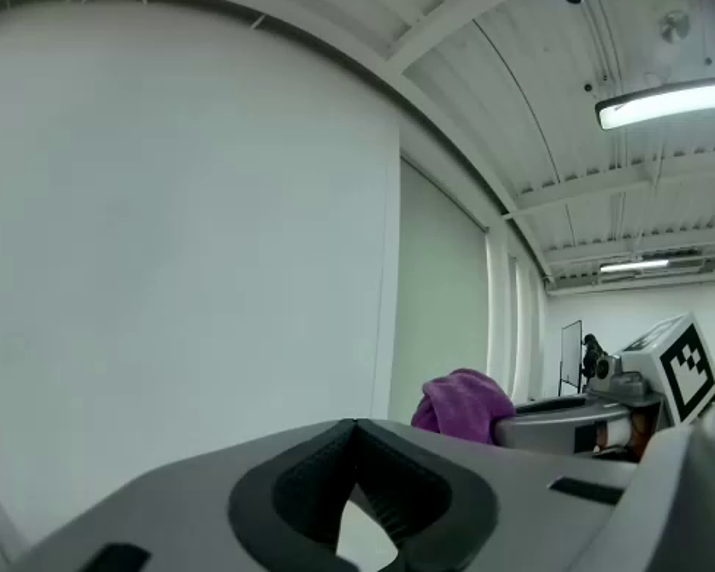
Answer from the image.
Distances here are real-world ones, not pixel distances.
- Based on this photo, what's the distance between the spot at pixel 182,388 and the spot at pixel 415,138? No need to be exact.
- Approx. 200 cm.
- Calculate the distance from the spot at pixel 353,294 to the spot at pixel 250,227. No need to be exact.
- Approx. 44 cm.
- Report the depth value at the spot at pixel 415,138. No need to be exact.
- Approx. 154 cm.
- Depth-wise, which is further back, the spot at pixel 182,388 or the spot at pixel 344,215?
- The spot at pixel 344,215.
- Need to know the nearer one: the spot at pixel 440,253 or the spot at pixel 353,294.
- The spot at pixel 353,294.
